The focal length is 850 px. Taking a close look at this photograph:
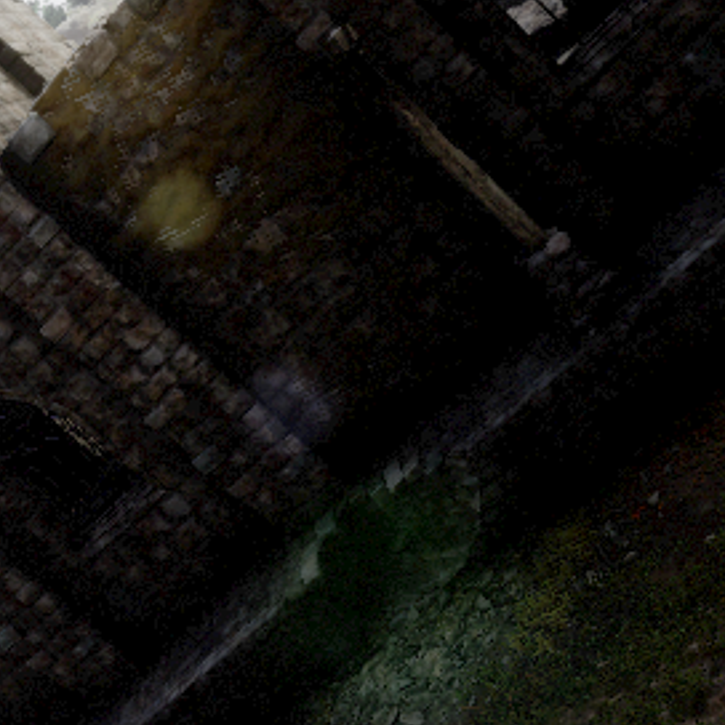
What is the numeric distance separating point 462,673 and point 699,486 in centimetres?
328

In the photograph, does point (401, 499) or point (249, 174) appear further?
point (401, 499)

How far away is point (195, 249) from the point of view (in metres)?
11.7

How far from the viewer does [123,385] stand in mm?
11988

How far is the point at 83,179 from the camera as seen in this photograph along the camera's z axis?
1120 centimetres

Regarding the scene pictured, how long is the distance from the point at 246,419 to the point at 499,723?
207 inches

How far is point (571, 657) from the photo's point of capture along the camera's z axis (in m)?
9.21

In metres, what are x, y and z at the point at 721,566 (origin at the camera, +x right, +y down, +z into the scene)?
(3.18, 1.82, 8.65)

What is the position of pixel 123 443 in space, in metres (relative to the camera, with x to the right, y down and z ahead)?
(-3.68, 1.21, 12.66)

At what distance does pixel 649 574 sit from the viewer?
9.38 metres

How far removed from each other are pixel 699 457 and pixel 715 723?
316cm

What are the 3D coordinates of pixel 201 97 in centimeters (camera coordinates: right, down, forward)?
(-219, -355, 1092)

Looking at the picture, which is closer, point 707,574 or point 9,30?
point 707,574

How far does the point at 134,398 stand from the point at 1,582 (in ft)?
12.9

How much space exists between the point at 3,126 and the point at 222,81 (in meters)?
4.50

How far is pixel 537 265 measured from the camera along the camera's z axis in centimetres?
1031

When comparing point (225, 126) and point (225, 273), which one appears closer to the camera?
point (225, 126)

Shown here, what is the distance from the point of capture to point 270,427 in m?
12.4

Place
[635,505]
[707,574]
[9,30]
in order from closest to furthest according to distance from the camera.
[707,574], [635,505], [9,30]

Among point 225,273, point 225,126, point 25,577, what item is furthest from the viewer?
point 25,577

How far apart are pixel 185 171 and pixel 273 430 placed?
12.8 feet

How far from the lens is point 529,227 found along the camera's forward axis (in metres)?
10.3

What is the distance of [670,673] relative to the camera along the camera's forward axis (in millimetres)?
8251
